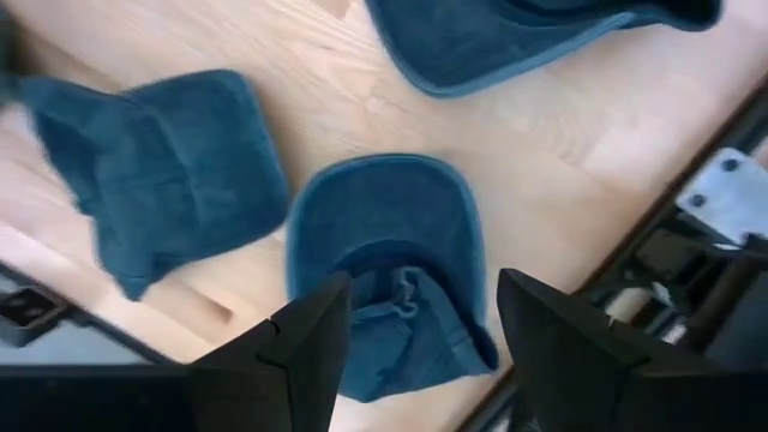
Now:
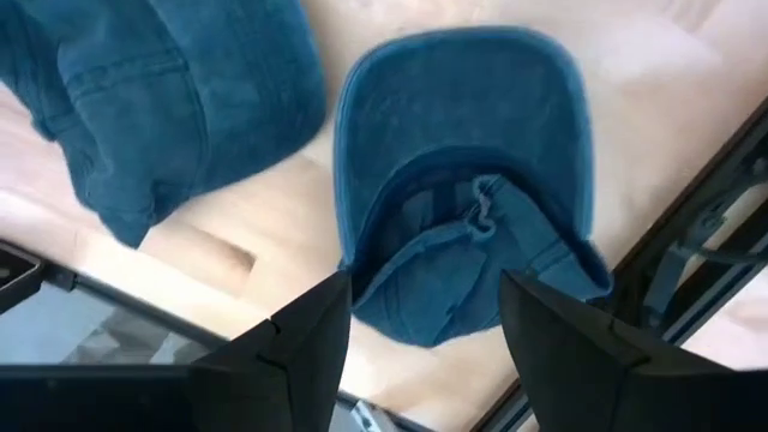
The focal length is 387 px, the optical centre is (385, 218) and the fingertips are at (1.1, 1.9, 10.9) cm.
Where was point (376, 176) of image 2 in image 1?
[324, 262]
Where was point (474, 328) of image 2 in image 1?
[407, 388]
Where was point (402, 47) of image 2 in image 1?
[348, 167]
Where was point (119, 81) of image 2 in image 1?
[136, 186]
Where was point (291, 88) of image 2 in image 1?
[261, 194]
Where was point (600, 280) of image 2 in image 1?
[490, 360]
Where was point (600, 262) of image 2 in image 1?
[491, 343]
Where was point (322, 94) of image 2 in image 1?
[285, 198]
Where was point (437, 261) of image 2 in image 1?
[370, 332]
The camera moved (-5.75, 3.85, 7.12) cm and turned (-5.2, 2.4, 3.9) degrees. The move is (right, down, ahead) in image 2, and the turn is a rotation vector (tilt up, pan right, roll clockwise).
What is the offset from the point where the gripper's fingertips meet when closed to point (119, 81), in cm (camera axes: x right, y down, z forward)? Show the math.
In image 1: (136, 186)
Lens distortion: small
With the camera's turn undone = (136, 186) rotated by (5.2, -2.4, -3.9) degrees = (107, 167)
Parallax in y = 167 - 81 = 86 px
Pixels from centre = 167 - 218 = -51 px
Depth = (focal length * move down - pixels from centre * move ahead) / parallax = (387 * 3.85 - (-51) * 7.12) / 86 = (1489.95 - (-363.12)) / 86 = 1853.07 / 86 = 21.5 cm
Right of the camera ~ -15.0 cm
Down from the camera ~ -7.8 cm
From the fingertips = (right, down, depth) - fingertips = (-15.0, -7.8, 21.5) - (1.1, 1.9, 10.9) = (-16.1, -9.7, 10.6) cm
Would the fingertips close on that exact spot? no
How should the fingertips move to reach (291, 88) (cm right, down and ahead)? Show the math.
In image 1: (261, 194)
Lens distortion: small
With the camera's turn undone = (261, 194) rotated by (5.2, -2.4, -3.9) degrees = (239, 167)
Parallax in y = 167 - 88 = 79 px
Pixels from centre = 167 - 218 = -51 px
Depth = (focal length * move down - pixels from centre * move ahead) / parallax = (387 * 3.85 - (-51) * 7.12) / 79 = (1489.95 - (-363.12)) / 79 = 1853.07 / 79 = 23.5 cm
Right of the camera = (x - centre x) * depth / focal length = (291 - 385) * 23.5 / 387 = -5.7 cm
Down from the camera = (y - centre y) * depth / focal length = (88 - 218) * 23.5 / 387 = -7.9 cm
From the fingertips = (right, down, depth) - fingertips = (-5.7, -7.9, 23.5) - (1.1, 1.9, 10.9) = (-6.8, -9.8, 12.6) cm
Would the fingertips close on that exact spot? no
